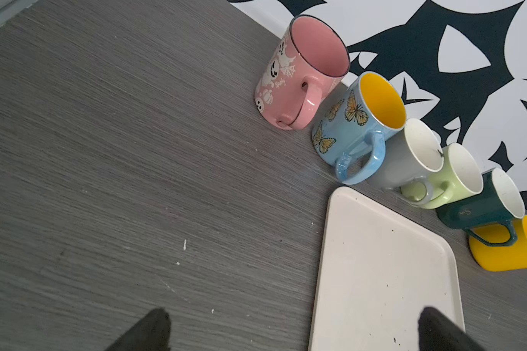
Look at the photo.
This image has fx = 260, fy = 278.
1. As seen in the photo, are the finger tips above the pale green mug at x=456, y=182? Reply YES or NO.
NO
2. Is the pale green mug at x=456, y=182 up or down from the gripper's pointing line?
down
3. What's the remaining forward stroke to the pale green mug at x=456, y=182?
277 millimeters
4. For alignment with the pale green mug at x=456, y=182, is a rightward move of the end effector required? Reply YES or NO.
YES
